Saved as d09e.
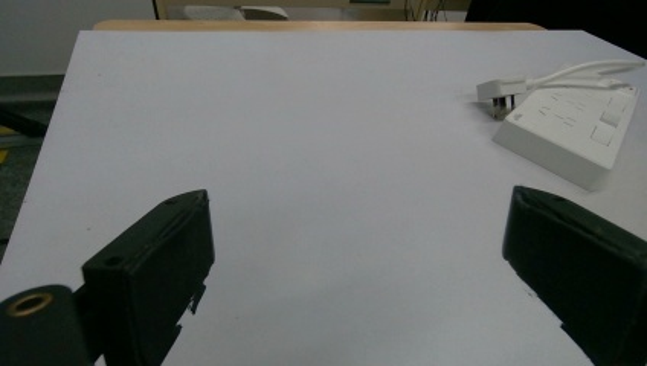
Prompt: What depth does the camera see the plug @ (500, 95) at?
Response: 30.9 cm

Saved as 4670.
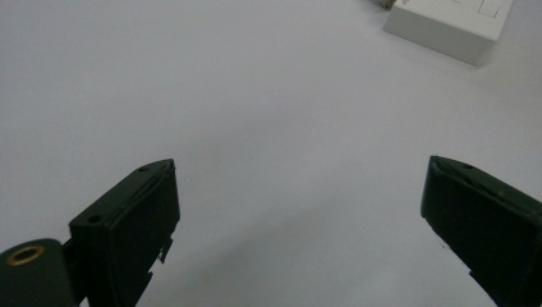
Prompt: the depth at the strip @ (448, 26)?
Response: 22.1 cm

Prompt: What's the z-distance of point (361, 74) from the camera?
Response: 21.3 cm

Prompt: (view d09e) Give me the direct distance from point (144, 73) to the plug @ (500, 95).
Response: 33.2 cm

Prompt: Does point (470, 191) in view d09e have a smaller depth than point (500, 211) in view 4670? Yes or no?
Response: no

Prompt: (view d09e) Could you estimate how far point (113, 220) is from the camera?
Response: 18.6 cm

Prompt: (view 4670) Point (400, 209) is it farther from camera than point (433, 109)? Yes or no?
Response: no

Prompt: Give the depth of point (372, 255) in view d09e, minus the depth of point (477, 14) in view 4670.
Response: -3.9 cm

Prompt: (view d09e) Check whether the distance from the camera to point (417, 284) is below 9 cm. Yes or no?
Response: no

